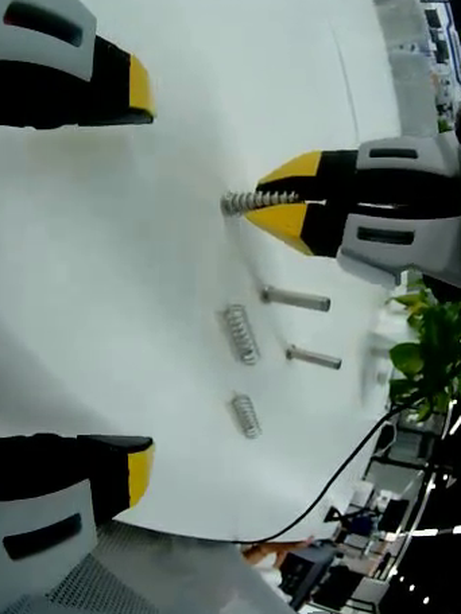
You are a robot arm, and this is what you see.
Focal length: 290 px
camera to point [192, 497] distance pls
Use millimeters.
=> roughly 220 mm
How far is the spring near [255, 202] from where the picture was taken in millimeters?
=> roughly 171 mm
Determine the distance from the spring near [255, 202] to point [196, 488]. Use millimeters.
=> roughly 243 mm
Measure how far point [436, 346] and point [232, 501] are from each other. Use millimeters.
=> roughly 532 mm
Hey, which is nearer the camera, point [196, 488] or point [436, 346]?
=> point [196, 488]
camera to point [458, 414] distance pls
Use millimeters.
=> roughly 4153 mm
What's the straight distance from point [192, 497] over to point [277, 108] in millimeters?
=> roughly 367 mm
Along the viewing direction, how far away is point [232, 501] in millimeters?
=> roughly 276 mm
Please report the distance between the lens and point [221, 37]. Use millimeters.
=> roughly 144 mm
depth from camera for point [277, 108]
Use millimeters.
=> roughly 213 mm
